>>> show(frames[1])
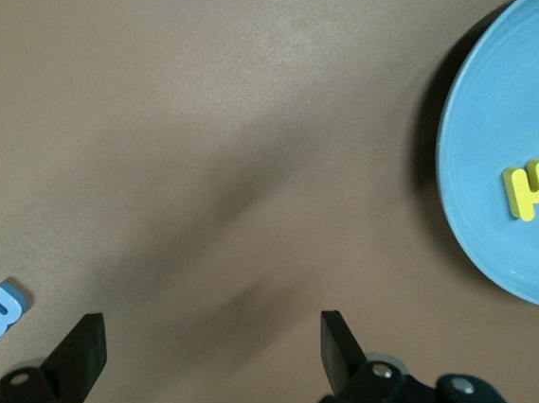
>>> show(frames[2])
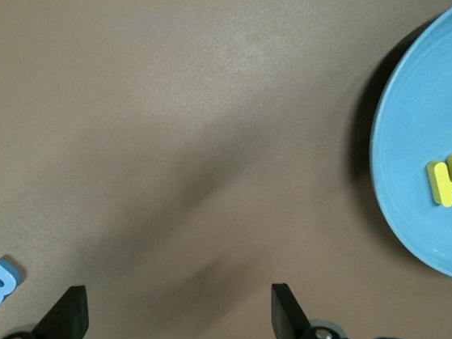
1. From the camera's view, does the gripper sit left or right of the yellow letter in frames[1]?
left
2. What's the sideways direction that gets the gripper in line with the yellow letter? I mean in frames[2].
right
